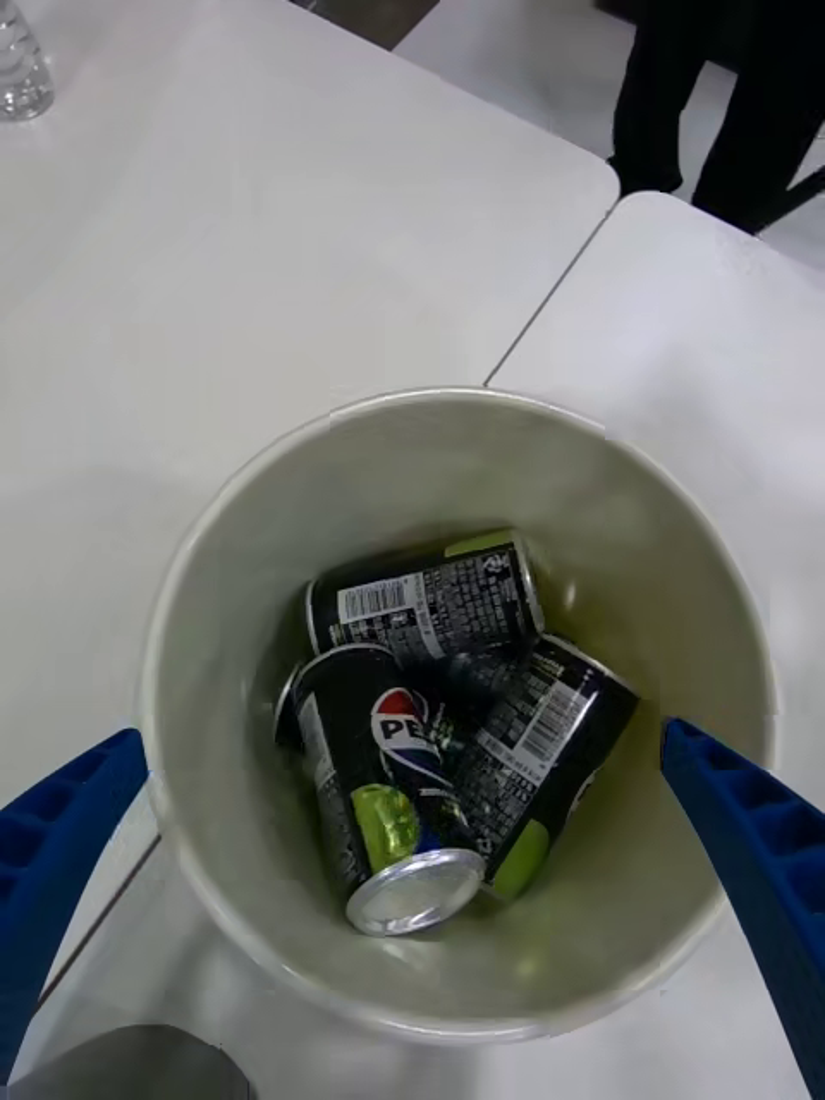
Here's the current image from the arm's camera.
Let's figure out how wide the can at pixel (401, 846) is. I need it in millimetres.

48 millimetres

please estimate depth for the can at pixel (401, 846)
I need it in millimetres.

226 millimetres

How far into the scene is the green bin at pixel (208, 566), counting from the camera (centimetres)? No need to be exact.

24 centimetres

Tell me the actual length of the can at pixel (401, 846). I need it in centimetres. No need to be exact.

11 centimetres

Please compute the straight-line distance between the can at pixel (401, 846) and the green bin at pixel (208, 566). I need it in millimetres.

116 millimetres

